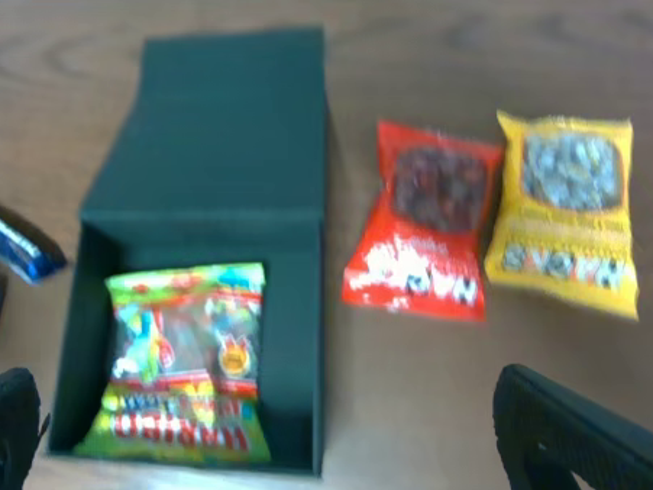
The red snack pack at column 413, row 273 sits 321 mm from the gripper's fingertips.
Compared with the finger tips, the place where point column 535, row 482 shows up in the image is lower.
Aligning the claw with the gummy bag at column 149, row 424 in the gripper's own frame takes 85 mm left and 210 mm down.
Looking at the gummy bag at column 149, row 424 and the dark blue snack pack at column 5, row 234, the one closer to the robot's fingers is the gummy bag.
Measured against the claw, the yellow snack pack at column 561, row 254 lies right.
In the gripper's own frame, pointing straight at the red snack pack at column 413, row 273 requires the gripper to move down.
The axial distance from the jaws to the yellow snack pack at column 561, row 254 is 263 mm.
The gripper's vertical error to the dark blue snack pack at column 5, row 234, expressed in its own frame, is 117 mm down.
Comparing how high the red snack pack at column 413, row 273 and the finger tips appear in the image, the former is higher.
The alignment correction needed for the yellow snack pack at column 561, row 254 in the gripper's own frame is 240 mm right and 100 mm down.
